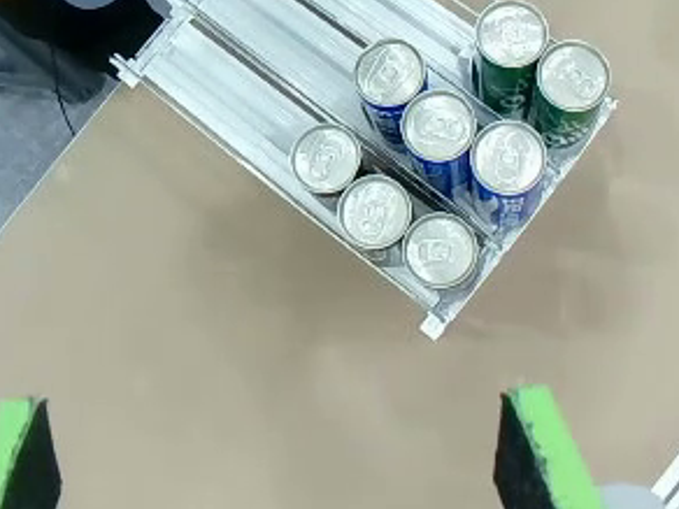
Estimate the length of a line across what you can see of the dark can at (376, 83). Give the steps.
Physical size ≈ 4.5 cm
Opposite edges: (353, 75), (412, 98)
Size in pixels = √((412 - 353)² + (98 - 75)²) = 63 px
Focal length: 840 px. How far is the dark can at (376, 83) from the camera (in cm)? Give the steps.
Depth = focal length × physical size / size in pixels = 840 × 4.5 / 63 = 60.0 cm
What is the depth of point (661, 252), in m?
0.637
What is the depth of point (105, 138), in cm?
77.4
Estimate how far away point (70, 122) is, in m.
1.795
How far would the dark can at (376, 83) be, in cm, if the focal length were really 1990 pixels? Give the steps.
Depth = focal length × physical size / size in pixels = 1990 × 4.5 / 63 = 142.1 cm
